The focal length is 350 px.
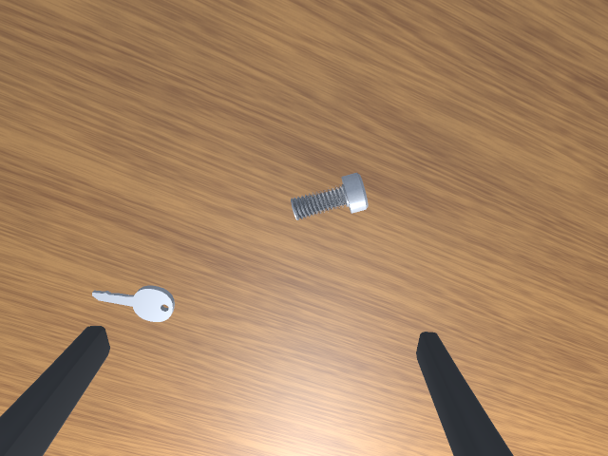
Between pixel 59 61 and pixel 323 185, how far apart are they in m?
0.11

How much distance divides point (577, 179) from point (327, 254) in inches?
4.39

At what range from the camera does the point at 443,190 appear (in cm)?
14.9

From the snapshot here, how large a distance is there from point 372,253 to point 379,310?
0.03 metres

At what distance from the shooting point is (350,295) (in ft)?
0.56

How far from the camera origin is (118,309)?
172mm

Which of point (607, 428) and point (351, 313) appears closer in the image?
point (351, 313)

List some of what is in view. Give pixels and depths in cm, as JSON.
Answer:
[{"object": "bolt", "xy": [332, 199], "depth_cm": 13.8}, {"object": "key", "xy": [142, 302], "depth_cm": 16.7}]

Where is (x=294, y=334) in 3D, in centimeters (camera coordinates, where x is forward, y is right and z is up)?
(17.9, -0.5, -5.5)

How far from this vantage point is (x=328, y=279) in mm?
166

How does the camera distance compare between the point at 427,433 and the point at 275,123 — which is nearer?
the point at 275,123

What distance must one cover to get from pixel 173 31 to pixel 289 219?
8.4cm

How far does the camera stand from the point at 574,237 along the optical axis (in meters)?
0.16

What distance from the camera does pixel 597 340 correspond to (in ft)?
0.60

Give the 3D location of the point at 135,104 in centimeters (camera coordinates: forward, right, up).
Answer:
(13.5, -6.6, 4.8)

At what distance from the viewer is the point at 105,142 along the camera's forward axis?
0.14m

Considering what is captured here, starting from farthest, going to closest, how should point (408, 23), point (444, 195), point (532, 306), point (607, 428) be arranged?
point (607, 428) > point (532, 306) > point (444, 195) > point (408, 23)

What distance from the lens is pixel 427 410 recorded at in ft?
0.66
